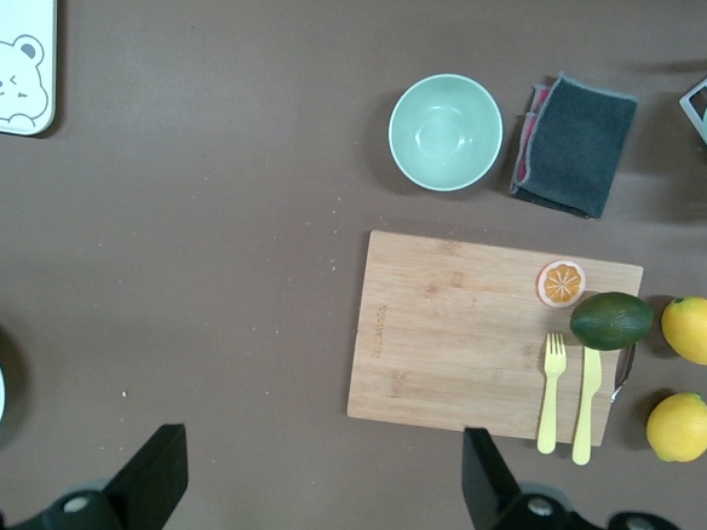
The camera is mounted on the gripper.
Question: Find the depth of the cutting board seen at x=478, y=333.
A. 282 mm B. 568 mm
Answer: B

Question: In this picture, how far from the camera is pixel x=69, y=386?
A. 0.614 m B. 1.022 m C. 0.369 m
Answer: A

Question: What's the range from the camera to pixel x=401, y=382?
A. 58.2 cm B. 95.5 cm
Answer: A

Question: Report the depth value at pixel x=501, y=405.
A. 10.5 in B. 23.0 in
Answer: B

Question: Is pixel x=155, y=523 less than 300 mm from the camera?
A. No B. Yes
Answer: B

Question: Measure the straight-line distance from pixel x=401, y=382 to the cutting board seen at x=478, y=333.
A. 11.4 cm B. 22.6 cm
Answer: A

